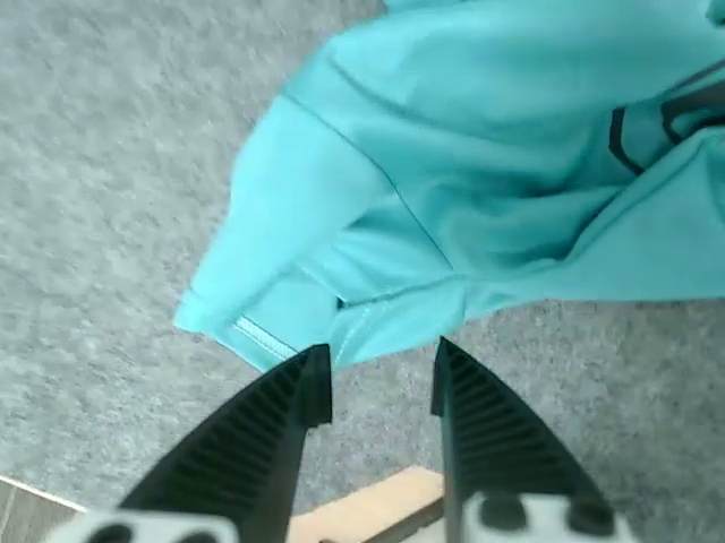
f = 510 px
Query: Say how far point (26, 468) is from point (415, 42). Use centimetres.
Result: 25.4 centimeters
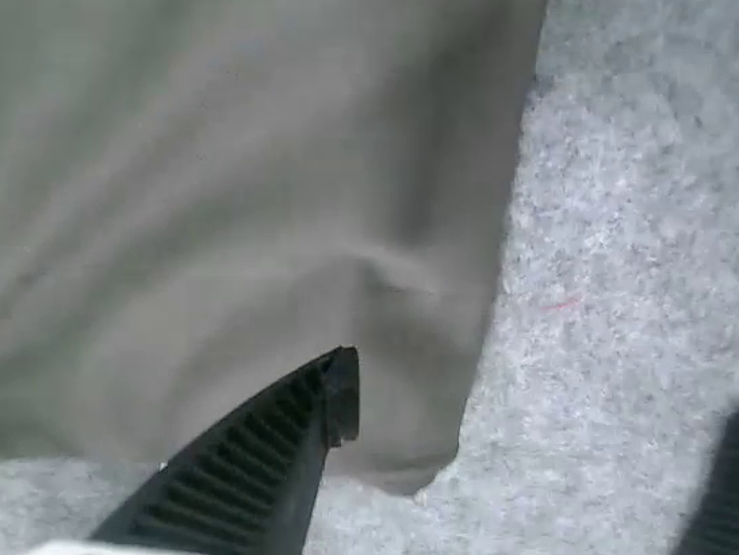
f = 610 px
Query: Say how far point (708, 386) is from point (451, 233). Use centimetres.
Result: 9.9 centimeters
